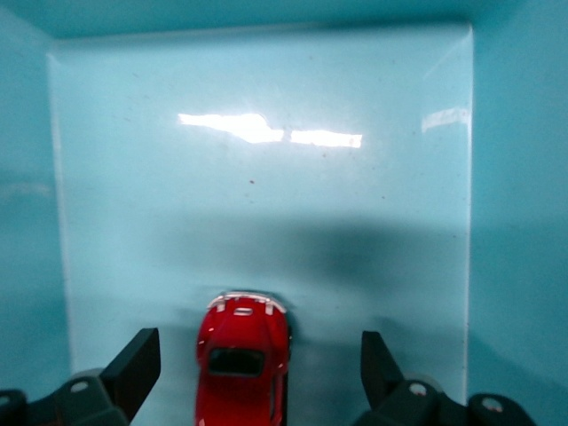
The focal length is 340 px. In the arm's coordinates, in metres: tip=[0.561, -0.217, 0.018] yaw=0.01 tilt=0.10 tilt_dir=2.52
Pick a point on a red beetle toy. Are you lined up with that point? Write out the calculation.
Red beetle toy: pixel (241, 358)
Where the gripper would land: (263, 339)
Error right in the image ≈ -0.009 m
Error up in the image ≈ -0.003 m
Image right, in the arm's axes = (cos(yaw), sin(yaw)) = (cos(0.01), sin(0.01)) = (1.000, 0.010)
Image up, in the arm's axes = (-sin(yaw), cos(yaw)) = (-0.010, 1.000)
Move = error right × image right + error up × image up = -0.009 × (1.000, 0.010) + (-0.003) × (-0.010, 1.000) = (-0.009, -0.003) m
Target = tip + move = (0.561, -0.217) + (-0.009, -0.003) = (0.552, -0.220) m
Distance to move = √((-0.009)² + (-0.003)²) = 0.009 m
Lined up (within 0.02 m)? 0.009 < 0.02, so yes
